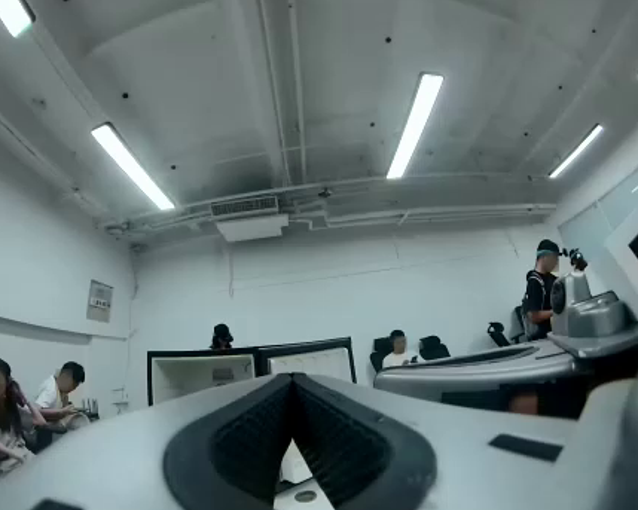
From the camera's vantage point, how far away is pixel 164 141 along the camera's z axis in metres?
2.000

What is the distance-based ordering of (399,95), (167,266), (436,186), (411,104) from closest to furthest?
(411,104) → (399,95) → (167,266) → (436,186)

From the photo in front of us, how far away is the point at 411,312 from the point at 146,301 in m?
4.033

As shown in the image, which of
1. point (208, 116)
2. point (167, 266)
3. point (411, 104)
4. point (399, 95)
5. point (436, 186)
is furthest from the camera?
point (436, 186)

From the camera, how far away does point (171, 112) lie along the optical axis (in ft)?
5.692

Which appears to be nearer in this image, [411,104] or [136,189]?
[411,104]

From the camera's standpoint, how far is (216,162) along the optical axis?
241.2 centimetres

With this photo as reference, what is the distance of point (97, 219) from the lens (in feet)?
7.396

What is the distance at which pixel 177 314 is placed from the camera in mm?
2823

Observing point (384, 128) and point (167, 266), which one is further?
point (167, 266)

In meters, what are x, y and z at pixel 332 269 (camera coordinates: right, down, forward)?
(0.198, 0.216, 3.287)

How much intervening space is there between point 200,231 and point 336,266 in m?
2.270

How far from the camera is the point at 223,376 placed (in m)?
0.763

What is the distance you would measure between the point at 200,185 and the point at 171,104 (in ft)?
4.064

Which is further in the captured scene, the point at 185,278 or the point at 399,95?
the point at 185,278

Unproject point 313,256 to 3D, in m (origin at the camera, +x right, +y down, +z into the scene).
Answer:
(-0.086, 0.021, 3.342)

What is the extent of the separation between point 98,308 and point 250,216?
2473mm

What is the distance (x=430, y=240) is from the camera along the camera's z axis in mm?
3582

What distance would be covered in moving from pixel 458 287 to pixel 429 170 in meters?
1.994

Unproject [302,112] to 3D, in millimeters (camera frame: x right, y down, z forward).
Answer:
(-130, -1442, 2068)

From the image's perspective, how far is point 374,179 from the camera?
8.700ft

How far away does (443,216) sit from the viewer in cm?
336.5

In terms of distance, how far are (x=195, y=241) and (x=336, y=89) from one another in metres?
2.931
